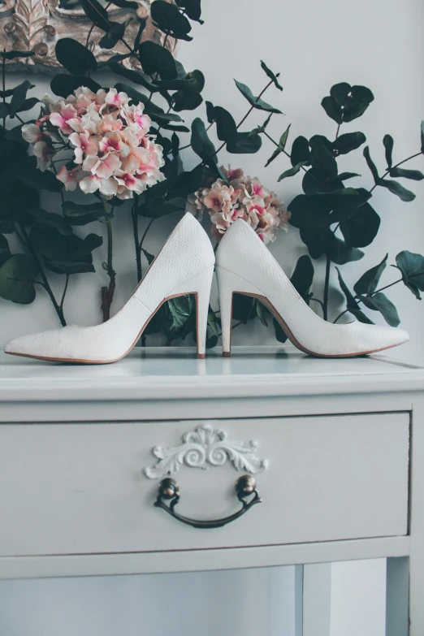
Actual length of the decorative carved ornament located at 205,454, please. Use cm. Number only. 10.4
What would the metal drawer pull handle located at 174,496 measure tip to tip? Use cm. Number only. 9.8
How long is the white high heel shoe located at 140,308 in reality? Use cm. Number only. 25.8
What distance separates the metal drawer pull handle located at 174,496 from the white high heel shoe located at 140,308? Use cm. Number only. 23.1
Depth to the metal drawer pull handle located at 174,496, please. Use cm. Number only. 52.2
